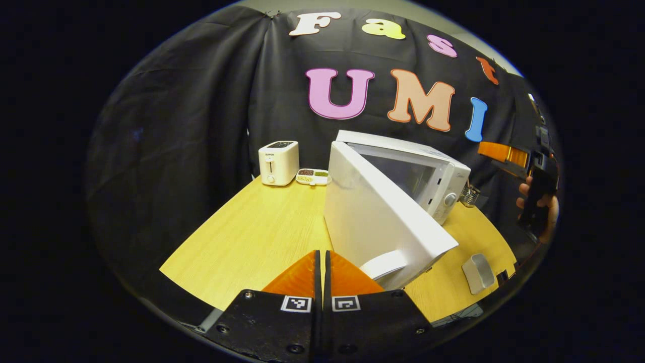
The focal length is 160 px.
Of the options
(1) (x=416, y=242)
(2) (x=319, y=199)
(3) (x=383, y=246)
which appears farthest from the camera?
(2) (x=319, y=199)

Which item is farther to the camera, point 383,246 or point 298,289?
point 383,246

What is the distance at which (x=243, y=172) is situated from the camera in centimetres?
79.6

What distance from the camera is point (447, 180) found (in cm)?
35.9

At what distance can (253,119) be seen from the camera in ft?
2.340

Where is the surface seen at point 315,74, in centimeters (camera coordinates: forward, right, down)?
(60.2, -3.3, -60.4)

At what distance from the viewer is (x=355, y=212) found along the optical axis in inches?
9.06

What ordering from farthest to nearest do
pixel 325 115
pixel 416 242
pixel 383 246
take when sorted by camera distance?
pixel 325 115 → pixel 383 246 → pixel 416 242

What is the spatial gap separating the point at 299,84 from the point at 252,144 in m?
0.432

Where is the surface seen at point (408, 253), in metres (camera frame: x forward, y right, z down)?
(0.107, 0.071, 0.064)

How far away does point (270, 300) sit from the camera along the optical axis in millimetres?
61

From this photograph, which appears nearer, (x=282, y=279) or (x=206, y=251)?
(x=282, y=279)

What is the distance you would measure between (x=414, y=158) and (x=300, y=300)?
0.433 metres

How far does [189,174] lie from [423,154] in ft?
2.715

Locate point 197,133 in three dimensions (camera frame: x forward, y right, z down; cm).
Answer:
(47.7, -50.4, -23.8)

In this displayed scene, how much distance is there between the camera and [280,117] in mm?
731

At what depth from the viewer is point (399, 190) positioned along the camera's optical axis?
167 millimetres

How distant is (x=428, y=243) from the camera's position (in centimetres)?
9.2

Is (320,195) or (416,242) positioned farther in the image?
(320,195)

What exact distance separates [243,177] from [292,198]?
0.422 m

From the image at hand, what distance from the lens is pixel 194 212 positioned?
53.6 cm

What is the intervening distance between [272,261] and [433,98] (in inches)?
37.88

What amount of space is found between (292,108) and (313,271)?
2.617 ft
